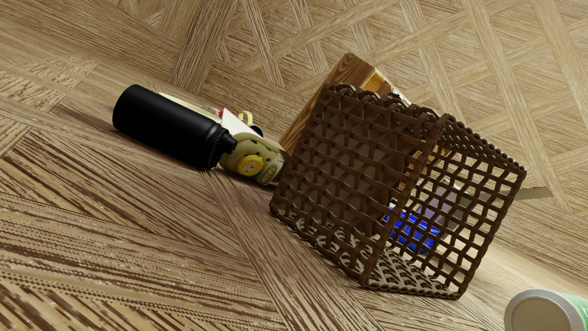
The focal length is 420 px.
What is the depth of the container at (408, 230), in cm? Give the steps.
Edges: (384, 216), (432, 244)
True size across the view ≈ 12.3 cm
Size in pixels = √((432 - 384)² + (244 - 216)²) = 56 px
Depth = focal length · true size / size in pixels = 420 · 12.3 / 56 = 92.2 cm
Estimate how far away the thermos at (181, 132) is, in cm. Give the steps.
Edges: (118, 99), (231, 153)
True size across the view ≈ 21.4 cm
Size in pixels = √((231 - 118)² + (153 - 99)²) = 125 px
Depth = focal length · true size / size in pixels = 420 · 21.4 / 125 = 71.9 cm
